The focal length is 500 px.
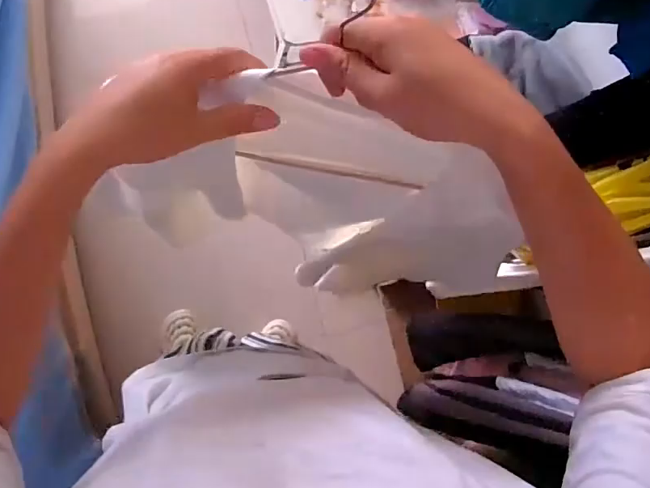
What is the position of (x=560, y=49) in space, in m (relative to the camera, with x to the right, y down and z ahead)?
(0.517, -0.415, 0.937)

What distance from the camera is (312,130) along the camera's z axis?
0.369 meters

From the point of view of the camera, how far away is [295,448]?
0.274m

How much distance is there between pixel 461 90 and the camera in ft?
0.770

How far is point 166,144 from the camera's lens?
0.287 meters

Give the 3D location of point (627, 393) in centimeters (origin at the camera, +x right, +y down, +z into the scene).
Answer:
(18.8, 9.1, 25.6)

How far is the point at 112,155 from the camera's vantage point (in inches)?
10.67

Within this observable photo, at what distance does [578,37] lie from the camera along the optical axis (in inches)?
37.11

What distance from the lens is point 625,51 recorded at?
38.8 cm

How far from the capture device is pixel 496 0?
0.445 m

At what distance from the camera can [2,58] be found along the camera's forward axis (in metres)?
0.633
